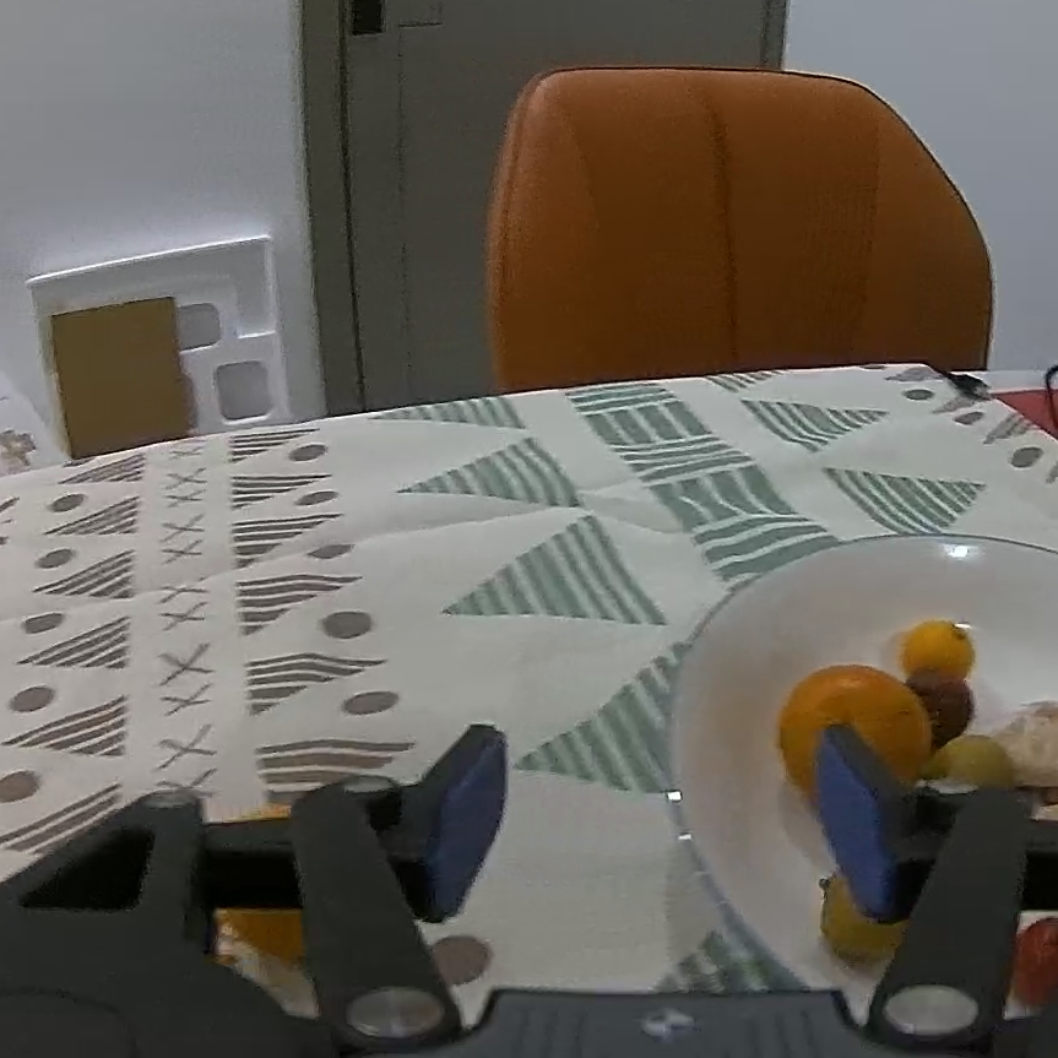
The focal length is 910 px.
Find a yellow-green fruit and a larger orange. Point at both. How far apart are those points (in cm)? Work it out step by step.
Yellow-green fruit: at (969, 758), depth: about 24.3 cm
Larger orange: at (860, 696), depth: about 24.3 cm
Offset across the image: about 3.8 cm
Depth offset = 24.3 - 24.3 = 0.0 cm
Distance = sqrt(offset across the image^2 + depth offset^2) = sqrt(3.8^2 + 0.0^2) = 3.8 cm
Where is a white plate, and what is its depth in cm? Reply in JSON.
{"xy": [1057, 625], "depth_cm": 30.3}
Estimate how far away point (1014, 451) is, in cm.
44.5
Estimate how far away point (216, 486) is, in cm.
39.0
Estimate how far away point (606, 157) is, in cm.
67.0
